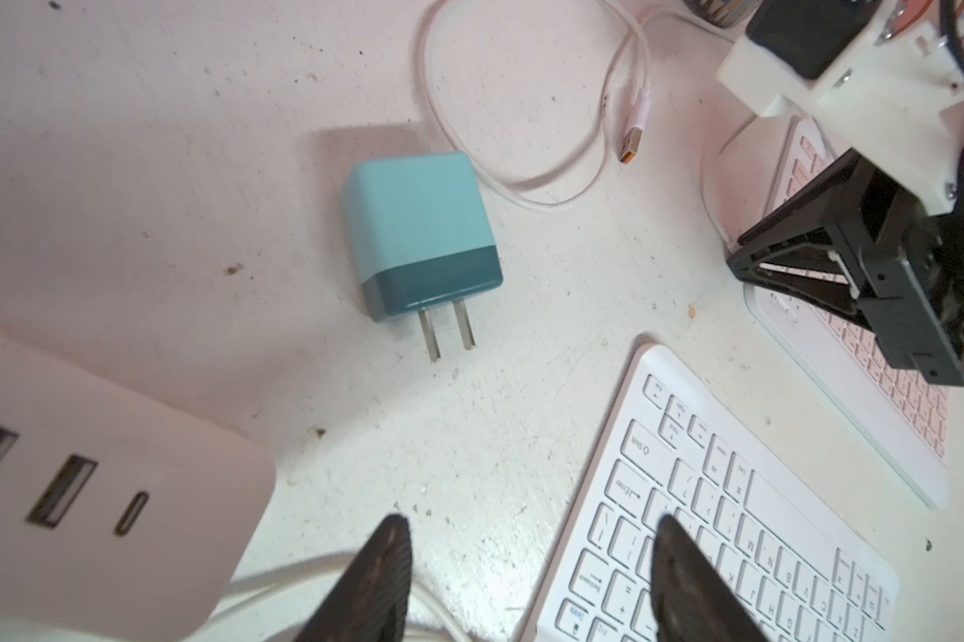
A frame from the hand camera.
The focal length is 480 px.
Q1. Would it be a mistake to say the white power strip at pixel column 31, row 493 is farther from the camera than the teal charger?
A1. Yes

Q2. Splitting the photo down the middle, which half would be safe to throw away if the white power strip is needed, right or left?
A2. Right

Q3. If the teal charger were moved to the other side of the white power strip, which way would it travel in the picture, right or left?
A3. Left

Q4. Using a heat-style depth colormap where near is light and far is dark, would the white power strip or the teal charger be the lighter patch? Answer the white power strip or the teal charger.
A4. The white power strip

